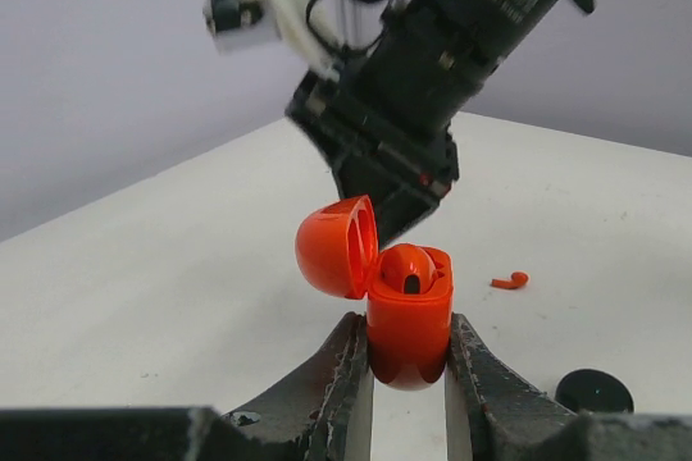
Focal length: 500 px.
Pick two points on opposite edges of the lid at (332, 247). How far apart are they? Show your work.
Actual size ≈ 2.1 cm
Opposite edges: (296, 247), (377, 247)
Apparent size = 377 − 296 = 81 px
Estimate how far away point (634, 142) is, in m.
0.724
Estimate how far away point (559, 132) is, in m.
0.730
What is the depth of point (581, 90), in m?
0.729
